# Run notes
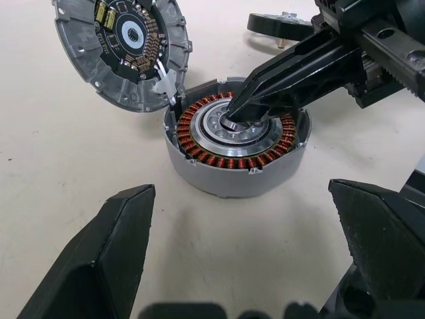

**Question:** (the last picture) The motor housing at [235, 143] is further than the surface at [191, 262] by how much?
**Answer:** approx. 2.4 cm

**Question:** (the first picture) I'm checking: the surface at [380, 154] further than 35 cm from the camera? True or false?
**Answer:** false

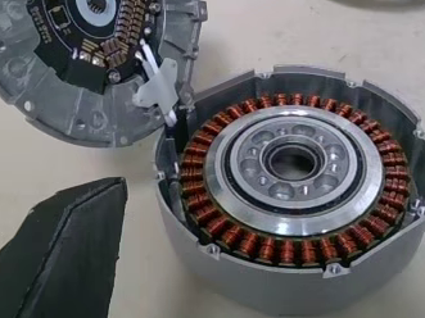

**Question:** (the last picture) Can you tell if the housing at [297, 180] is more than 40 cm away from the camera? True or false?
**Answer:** false

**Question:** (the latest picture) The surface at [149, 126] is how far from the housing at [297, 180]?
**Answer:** approx. 5.2 cm

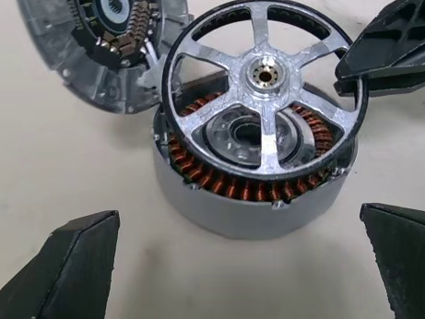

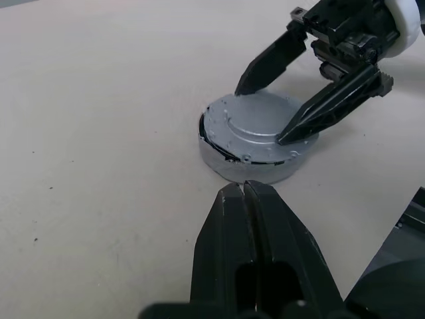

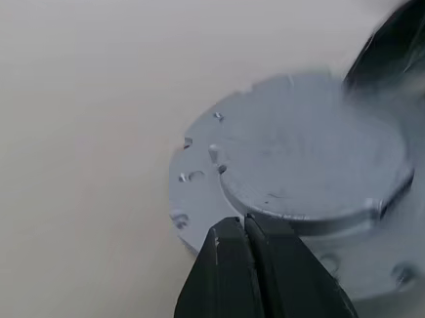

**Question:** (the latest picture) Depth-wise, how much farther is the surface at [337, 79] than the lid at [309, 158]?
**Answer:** approx. 2.0 cm

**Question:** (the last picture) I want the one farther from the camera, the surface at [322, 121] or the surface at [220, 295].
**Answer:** the surface at [322, 121]

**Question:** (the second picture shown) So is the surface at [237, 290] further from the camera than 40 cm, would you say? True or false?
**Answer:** false

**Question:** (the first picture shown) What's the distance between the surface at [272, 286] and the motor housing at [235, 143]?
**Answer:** approx. 7.8 cm

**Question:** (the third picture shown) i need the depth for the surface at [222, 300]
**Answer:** approx. 13.7 cm

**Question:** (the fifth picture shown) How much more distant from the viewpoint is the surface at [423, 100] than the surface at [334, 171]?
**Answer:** approx. 2.3 cm

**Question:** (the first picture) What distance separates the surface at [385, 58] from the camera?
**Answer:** approx. 10.6 cm

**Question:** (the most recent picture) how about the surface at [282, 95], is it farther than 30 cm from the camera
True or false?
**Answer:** false

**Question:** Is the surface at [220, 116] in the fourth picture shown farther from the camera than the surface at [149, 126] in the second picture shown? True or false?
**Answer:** true

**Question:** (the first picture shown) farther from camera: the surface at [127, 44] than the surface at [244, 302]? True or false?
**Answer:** true

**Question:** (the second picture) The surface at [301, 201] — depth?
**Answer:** approx. 15.6 cm

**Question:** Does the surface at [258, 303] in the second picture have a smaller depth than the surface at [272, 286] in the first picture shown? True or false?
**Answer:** false

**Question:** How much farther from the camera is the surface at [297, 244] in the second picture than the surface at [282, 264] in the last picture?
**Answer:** 7.6 cm

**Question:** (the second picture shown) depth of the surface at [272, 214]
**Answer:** approx. 15.3 cm

